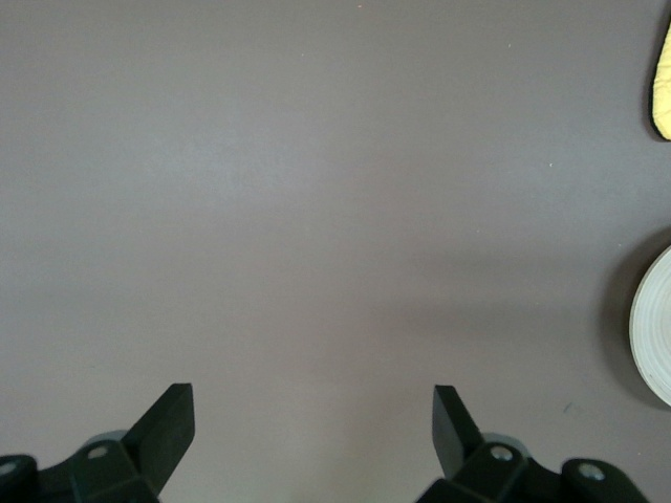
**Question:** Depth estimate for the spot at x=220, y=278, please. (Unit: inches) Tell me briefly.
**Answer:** The camera is 24.8 in from the spot at x=220, y=278.

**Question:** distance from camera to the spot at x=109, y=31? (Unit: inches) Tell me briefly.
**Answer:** Maybe 23.3 in.

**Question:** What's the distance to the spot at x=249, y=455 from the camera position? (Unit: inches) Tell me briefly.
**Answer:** Around 26.3 in.

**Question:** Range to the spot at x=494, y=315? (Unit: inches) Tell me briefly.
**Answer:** Somewhere near 24.5 in.

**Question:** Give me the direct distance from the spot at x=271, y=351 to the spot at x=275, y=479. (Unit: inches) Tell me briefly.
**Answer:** About 8.8 in apart.

